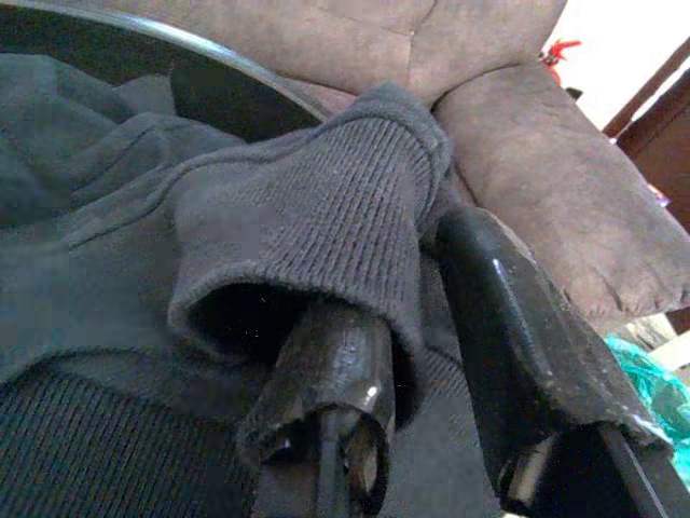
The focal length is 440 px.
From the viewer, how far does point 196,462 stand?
0.289 feet

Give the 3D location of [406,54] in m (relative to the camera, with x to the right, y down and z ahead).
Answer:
(0.111, -0.371, 0.834)

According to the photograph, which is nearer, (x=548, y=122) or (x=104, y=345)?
(x=104, y=345)

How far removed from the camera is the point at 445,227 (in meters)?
0.089

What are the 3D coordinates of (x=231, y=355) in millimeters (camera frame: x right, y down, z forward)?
(-23, 20, 85)

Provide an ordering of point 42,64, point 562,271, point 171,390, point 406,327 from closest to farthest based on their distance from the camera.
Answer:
point 406,327
point 171,390
point 42,64
point 562,271

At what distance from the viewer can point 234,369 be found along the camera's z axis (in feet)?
0.289

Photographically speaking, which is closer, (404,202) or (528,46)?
(404,202)

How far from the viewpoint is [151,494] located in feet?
0.271

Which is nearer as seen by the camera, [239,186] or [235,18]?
[239,186]

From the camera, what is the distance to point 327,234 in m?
0.067

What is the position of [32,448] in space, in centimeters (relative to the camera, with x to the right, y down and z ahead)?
(-5.9, 3.7, 8.2)

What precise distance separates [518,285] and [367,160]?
3.6 cm

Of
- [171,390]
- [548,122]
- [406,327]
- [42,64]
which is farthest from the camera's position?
[548,122]

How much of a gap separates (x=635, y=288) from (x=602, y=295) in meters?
0.048

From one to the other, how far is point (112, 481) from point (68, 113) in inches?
4.91

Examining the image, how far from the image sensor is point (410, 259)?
7.4cm

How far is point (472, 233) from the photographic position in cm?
8.2

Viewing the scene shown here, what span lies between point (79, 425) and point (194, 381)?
0.075ft

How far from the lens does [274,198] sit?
0.263 ft

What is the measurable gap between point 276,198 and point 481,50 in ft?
3.028

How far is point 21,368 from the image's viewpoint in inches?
3.38
